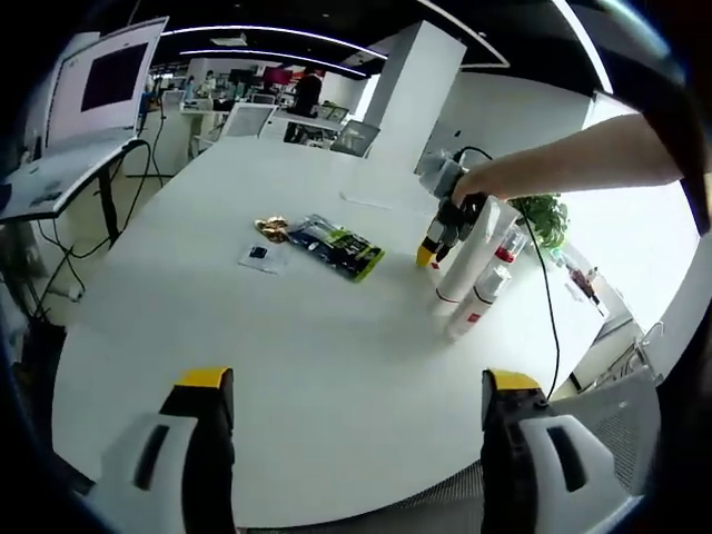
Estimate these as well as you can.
distance from camera to the white tabletop at <312, 334> (m)? Tell me briefly. Answer: About 0.241 m from the camera.
Pixel <288, 270> — depth (m)? Answer in a sentence. Answer: That's 0.304 m.
the depth at pixel <343, 428> (m)? Tell me briefly. Answer: Approximately 0.171 m.
